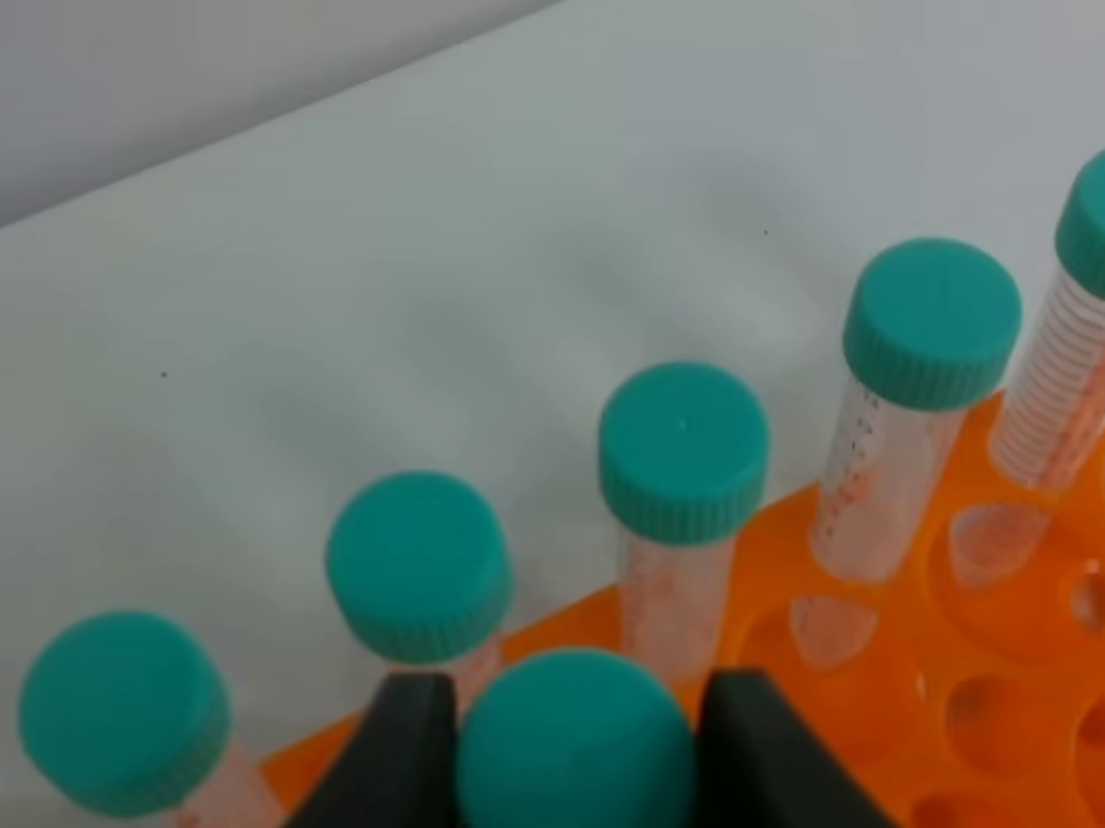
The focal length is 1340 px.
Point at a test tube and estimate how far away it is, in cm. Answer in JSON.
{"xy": [125, 711], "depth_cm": 13.5}
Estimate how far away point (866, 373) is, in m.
0.17
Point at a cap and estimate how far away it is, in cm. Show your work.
Location: (687, 439)
Endpoints: (685, 364), (685, 543)
Span in pixels = 543 − 364 = 179 px
True span ≈ 2.1 cm
Depth = focal length × true span ÷ span in pixels = 1340 × 2.1 ÷ 179 = 15.7 cm
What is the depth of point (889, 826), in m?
0.09
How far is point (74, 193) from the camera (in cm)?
34.3
